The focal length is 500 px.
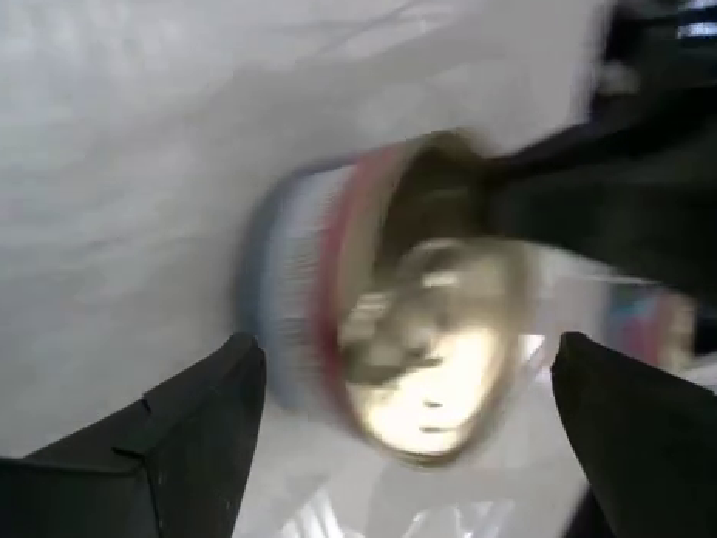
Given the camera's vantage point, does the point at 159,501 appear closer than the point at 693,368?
Yes

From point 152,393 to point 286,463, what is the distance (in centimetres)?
8.0

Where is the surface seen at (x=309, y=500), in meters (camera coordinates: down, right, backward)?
(0.072, -0.015, -0.154)

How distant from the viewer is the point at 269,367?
0.443ft

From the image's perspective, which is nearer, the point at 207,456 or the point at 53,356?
the point at 207,456

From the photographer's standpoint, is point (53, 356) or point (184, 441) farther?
point (53, 356)

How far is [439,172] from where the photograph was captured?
0.125 m

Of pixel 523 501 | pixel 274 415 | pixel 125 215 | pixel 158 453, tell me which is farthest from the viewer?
pixel 523 501

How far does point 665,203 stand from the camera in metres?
0.133

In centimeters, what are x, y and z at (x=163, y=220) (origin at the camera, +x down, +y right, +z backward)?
(-1.1, -4.5, -11.5)

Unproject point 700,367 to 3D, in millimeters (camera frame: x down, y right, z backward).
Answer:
(95, 330, -475)

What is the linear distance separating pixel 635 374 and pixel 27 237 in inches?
4.41

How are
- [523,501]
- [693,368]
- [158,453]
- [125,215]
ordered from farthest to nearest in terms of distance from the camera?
[693,368], [523,501], [125,215], [158,453]

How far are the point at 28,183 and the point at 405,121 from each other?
12.4 cm

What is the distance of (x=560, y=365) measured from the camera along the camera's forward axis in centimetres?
10.1

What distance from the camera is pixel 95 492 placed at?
5.0cm

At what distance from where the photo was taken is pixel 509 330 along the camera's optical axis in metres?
0.142

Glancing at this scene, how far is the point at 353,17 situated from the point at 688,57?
108 mm

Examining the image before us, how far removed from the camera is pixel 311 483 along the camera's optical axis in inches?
6.05

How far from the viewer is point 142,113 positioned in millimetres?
111

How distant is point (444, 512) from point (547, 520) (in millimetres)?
133

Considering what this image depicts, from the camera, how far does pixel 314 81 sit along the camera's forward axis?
148 millimetres

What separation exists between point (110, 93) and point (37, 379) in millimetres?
60
